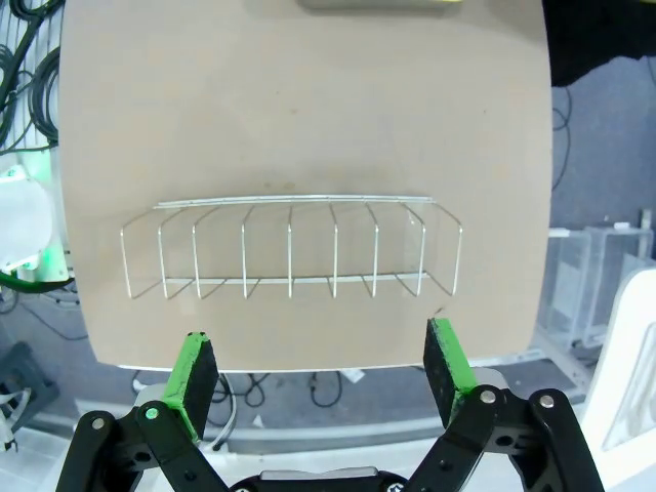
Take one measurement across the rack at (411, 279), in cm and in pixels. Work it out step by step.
Real span ≈ 11.3 cm
Opposite edges: (291, 195), (292, 297)
Apparent span = √((292 - 291)² + (297 - 195)²) = 102 px
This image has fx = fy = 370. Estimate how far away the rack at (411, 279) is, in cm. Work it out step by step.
Depth = focal length · real span / apparent span = 370 · 11.3 / 102 = 41.0 cm
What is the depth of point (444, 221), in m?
0.40
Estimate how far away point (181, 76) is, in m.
0.35
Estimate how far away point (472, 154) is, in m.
0.38
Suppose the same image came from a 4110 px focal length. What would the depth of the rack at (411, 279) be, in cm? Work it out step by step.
Depth = focal length · real span / apparent span = 4110 · 11.3 / 102 = 455.3 cm
